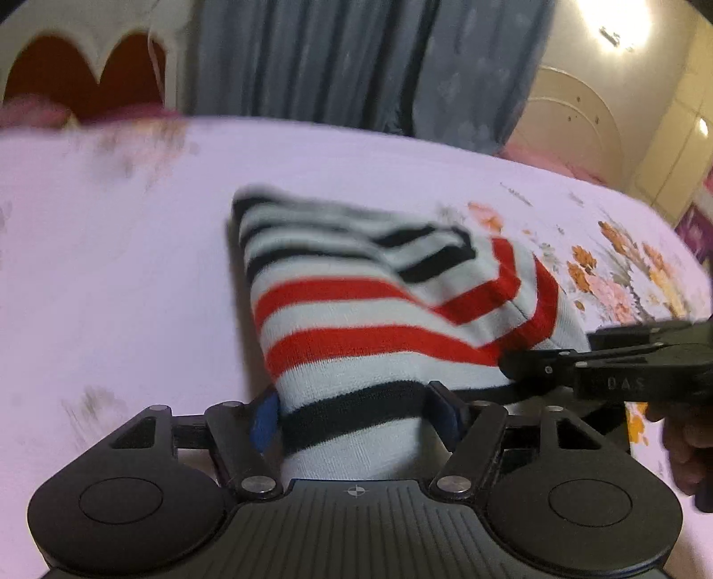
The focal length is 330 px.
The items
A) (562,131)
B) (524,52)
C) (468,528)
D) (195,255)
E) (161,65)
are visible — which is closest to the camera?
(468,528)

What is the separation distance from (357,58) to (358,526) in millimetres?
1501

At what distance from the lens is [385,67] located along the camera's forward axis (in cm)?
111.9

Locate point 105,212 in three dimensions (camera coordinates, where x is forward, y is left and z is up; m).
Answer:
(0.196, 0.194, 0.073)

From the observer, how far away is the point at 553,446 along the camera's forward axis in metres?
0.065

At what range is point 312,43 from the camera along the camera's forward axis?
1006 millimetres

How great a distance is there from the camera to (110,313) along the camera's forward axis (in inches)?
6.00

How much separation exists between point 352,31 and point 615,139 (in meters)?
1.923

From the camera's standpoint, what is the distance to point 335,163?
1.029 feet

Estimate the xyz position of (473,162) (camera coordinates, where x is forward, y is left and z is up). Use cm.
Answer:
(43.2, -17.2, 20.9)

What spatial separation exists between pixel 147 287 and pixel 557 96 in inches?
82.11

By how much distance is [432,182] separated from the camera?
1.102 feet

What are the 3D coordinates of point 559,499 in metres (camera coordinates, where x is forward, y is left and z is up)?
(0.049, -0.042, -0.040)

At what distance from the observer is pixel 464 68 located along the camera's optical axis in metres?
1.175

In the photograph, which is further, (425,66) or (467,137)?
(467,137)

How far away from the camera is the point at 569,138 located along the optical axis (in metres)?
1.542

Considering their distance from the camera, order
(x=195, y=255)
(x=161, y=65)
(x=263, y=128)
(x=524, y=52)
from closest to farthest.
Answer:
(x=195, y=255) → (x=263, y=128) → (x=161, y=65) → (x=524, y=52)

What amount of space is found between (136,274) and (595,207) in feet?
2.241

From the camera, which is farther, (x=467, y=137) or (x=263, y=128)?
(x=467, y=137)

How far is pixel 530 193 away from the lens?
41.3cm

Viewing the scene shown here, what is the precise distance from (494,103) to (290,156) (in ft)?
5.084

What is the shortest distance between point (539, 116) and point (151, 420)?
2046 millimetres

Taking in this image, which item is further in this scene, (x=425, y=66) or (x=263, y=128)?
(x=425, y=66)
